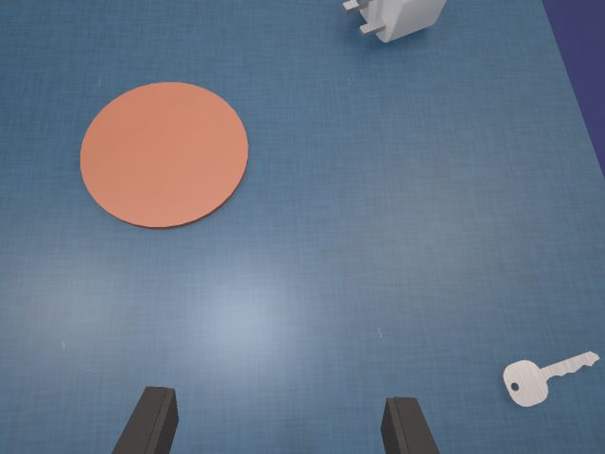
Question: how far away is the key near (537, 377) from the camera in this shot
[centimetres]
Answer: Roughly 20.7 cm.

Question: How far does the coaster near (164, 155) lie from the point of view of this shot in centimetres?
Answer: 22.9 cm or so.

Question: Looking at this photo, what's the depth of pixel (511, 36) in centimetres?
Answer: Maybe 29.0 cm.

